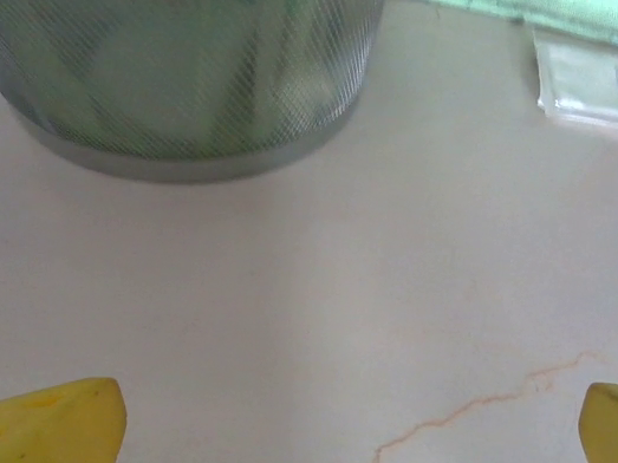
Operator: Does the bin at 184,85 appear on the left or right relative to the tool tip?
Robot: left
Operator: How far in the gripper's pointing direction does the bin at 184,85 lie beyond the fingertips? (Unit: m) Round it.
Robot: 0.13 metres
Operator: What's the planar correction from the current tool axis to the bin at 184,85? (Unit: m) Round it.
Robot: 0.07 metres to the left, 0.04 metres up
